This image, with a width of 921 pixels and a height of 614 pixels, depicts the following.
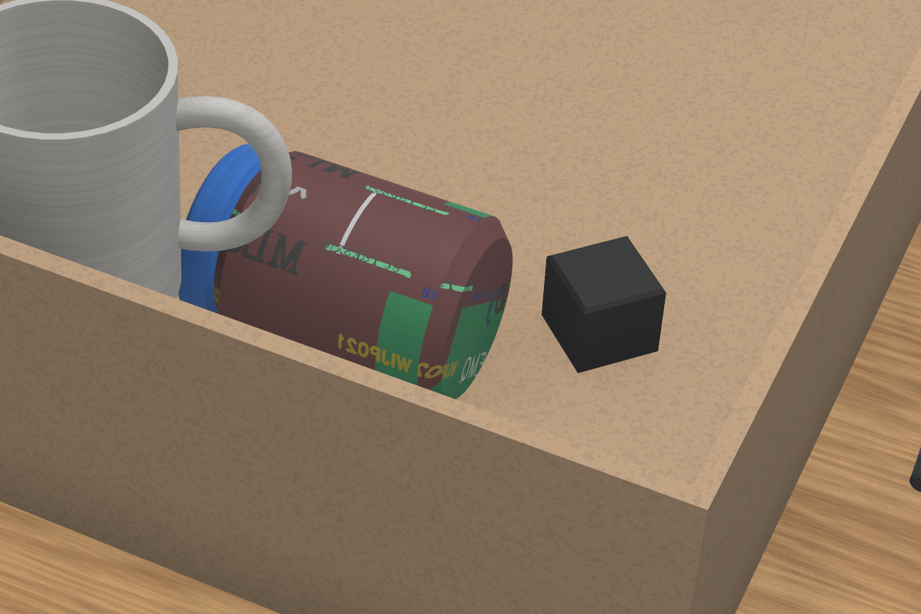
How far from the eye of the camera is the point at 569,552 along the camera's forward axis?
62.0cm

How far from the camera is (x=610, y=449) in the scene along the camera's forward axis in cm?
75.7

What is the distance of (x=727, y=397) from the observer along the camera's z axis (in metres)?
0.777

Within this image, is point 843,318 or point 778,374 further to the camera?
point 843,318

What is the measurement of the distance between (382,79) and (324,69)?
0.025 meters

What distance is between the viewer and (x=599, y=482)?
1.952 ft

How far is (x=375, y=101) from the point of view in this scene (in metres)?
0.891

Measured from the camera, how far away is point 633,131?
88.3cm

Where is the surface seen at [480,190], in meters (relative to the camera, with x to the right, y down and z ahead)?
(0.008, -0.046, 0.853)

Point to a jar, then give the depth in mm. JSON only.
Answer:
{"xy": [357, 270], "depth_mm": 726}

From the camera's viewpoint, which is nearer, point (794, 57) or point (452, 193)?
point (452, 193)

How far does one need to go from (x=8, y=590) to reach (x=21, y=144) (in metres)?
0.151

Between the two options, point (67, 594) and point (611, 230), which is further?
point (611, 230)

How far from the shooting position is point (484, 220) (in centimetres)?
73.9

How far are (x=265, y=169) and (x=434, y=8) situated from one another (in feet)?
0.830

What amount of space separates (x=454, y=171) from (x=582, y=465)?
11.29 inches

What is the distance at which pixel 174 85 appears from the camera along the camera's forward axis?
2.229 feet

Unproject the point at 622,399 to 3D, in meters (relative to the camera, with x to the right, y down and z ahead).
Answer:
(0.058, 0.033, 0.774)
